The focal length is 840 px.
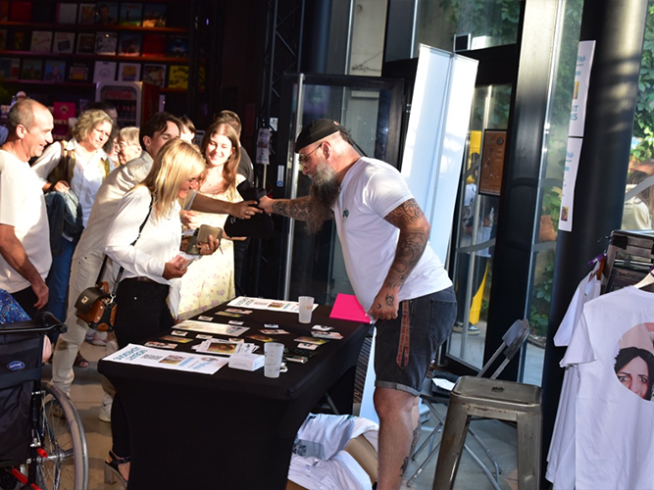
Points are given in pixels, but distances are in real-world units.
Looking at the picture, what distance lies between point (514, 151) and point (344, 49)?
10.6 feet

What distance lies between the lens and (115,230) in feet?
10.8

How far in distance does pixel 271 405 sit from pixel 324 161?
1270 millimetres

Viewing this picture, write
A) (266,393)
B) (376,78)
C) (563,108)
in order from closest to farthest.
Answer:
(266,393)
(563,108)
(376,78)

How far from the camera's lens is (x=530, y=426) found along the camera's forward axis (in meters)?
2.98

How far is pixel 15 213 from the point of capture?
359cm

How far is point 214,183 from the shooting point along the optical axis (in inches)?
172

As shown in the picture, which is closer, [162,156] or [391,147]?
[162,156]

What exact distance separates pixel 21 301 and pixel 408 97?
3420 millimetres

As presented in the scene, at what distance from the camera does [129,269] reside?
3272 mm

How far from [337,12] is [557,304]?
477cm

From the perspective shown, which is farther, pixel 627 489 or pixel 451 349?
pixel 451 349

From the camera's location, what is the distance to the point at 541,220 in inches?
202

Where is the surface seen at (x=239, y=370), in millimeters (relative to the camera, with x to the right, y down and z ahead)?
(-279, 403, 2665)

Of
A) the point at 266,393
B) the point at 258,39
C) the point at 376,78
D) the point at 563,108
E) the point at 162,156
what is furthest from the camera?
the point at 258,39

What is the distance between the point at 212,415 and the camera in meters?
2.65

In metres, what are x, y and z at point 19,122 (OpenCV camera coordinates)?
(-1.38, -0.55, 3.65)

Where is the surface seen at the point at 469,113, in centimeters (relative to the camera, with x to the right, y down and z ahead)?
(85, -79, 514)

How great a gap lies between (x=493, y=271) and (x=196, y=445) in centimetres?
298

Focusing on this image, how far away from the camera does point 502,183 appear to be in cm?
507

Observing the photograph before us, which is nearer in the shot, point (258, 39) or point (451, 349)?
point (451, 349)

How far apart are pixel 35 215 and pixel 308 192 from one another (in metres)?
2.71

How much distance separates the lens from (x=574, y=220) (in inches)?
144
